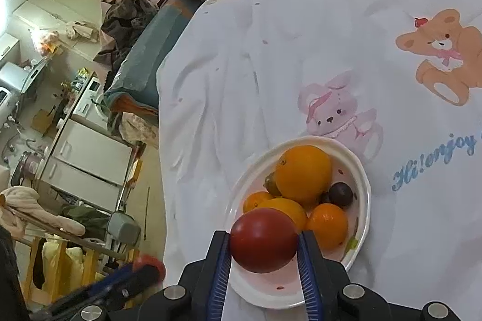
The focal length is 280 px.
Give your best guess for how wide the dark round fruit @ (263, 238) is. Answer in mm.
Answer: About 29 mm
Camera-to-white bowl range (mm)?
Answer: About 278 mm
Work out how far the dark round fruit @ (263, 238) is from the camera's viewpoint. Answer in mm.
Answer: About 114 mm
